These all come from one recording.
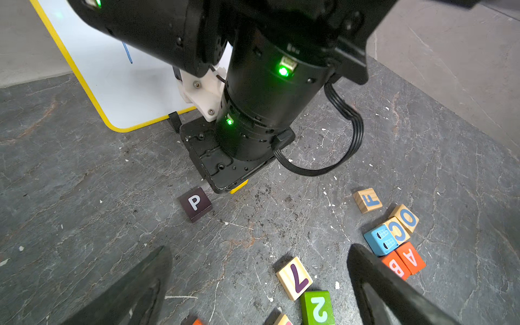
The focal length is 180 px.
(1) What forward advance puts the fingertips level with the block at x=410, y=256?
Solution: about 0.095 m
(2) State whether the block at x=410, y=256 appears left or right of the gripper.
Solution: right
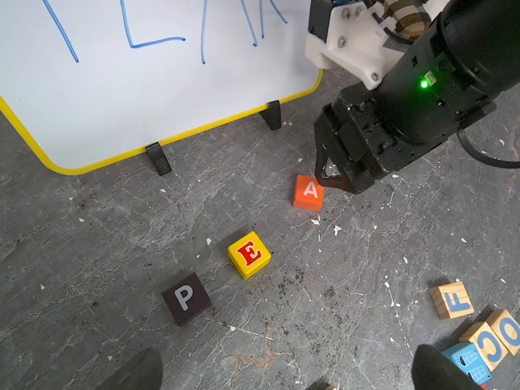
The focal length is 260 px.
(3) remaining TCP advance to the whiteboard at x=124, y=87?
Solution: about 0.182 m
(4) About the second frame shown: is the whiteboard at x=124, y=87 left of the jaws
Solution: yes
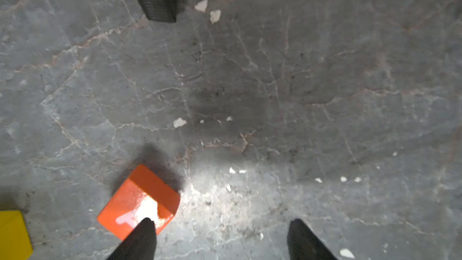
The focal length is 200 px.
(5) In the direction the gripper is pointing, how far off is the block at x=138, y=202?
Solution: about 0.009 m
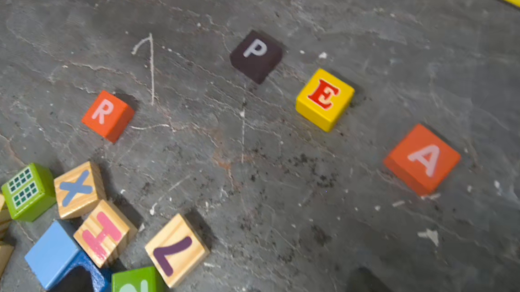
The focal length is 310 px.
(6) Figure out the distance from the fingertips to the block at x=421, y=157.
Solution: about 0.154 m
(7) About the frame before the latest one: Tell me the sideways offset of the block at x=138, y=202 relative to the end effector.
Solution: 0.043 m to the left
